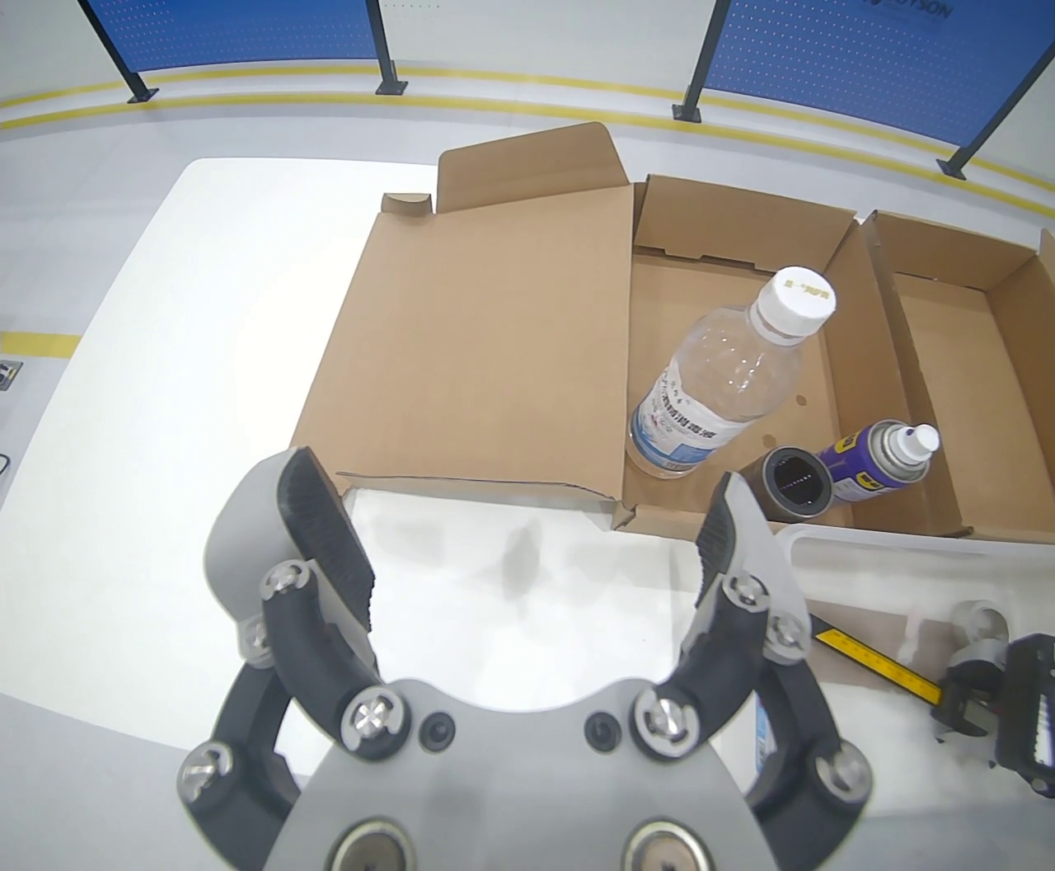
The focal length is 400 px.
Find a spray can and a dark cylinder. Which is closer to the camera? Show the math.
Spray can: at (884, 458), depth ≈ 23.4 cm
Dark cylinder: at (789, 482), depth ≈ 27.2 cm
Depths: 23.4 < 27.2
Answer: spray can
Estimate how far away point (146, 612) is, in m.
0.28
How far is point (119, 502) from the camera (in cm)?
31.4
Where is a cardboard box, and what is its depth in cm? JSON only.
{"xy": [940, 334], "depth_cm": 38.6}
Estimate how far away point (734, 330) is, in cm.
19.7
